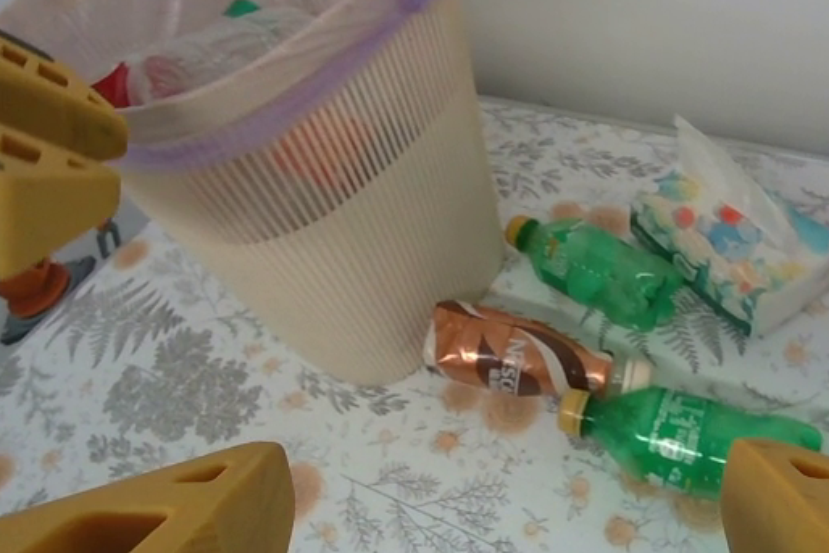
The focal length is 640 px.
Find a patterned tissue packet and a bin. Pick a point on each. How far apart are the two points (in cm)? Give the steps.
Patterned tissue packet: at (736, 236), depth ~ 46.4 cm
Bin: at (308, 179), depth ~ 34.0 cm
Difference across the image ~ 27.6 cm
Depth difference = 46.4 - 34.0 = 12.4 cm
Total distance = sqrt(difference across the image**2 + depth difference**2) = sqrt(27.6**2 + 12.4**2) = 30.3 cm
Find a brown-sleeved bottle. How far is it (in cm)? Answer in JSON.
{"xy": [518, 353], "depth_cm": 44.5}
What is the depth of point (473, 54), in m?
0.751
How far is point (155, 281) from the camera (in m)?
0.645
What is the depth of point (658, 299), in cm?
46.2
